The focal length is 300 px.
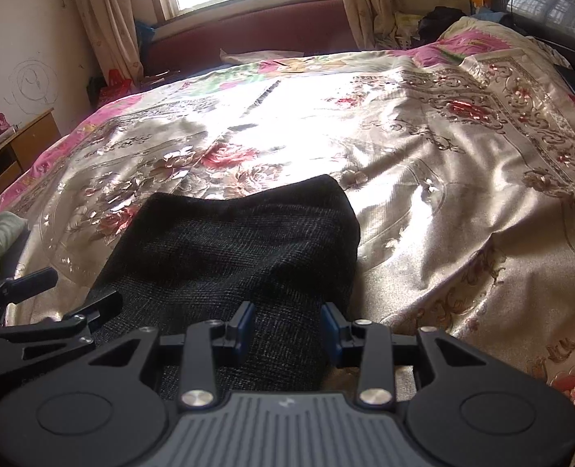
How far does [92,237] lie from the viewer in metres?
0.360

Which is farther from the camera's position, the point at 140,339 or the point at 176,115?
the point at 176,115

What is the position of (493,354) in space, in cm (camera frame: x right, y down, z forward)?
(15.2, 8.8, 17.2)

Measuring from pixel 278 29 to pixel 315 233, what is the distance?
211.1cm

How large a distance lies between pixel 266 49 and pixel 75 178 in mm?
1805

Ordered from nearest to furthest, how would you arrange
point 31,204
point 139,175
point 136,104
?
1. point 139,175
2. point 31,204
3. point 136,104

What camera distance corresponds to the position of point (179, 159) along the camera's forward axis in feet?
1.667

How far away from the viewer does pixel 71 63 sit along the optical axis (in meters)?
1.717

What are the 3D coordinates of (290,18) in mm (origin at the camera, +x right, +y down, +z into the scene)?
(21, -1503, 1724)

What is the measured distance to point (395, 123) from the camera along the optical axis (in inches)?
19.55

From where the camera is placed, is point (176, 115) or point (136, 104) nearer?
point (176, 115)

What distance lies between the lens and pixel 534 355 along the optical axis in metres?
0.160

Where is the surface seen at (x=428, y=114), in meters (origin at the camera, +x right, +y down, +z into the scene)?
(0.277, -0.236, 0.518)

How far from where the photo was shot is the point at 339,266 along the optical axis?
0.222 metres

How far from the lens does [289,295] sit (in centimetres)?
19.5

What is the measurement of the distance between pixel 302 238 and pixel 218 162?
29.0 centimetres

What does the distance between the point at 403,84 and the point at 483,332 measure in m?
0.609

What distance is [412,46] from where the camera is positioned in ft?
4.803

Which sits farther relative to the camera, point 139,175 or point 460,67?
point 460,67

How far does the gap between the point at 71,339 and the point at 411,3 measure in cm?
240.1

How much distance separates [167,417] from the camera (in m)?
0.047

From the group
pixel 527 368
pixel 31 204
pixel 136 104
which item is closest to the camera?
pixel 527 368

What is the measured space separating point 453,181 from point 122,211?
46.0 centimetres
